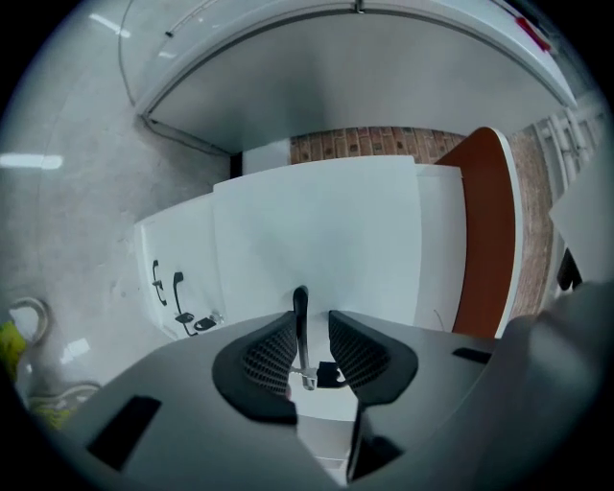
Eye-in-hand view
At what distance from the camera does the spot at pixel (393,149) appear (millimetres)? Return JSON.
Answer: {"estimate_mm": 557}
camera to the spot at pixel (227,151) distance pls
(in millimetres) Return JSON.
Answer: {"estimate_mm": 594}
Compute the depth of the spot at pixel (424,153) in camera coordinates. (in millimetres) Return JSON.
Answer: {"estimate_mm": 520}
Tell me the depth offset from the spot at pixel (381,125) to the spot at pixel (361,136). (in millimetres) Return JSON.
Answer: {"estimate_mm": 87}
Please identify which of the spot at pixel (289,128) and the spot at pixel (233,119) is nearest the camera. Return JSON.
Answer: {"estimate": "spot at pixel (233,119)"}
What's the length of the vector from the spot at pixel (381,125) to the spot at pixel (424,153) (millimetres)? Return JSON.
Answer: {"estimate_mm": 252}
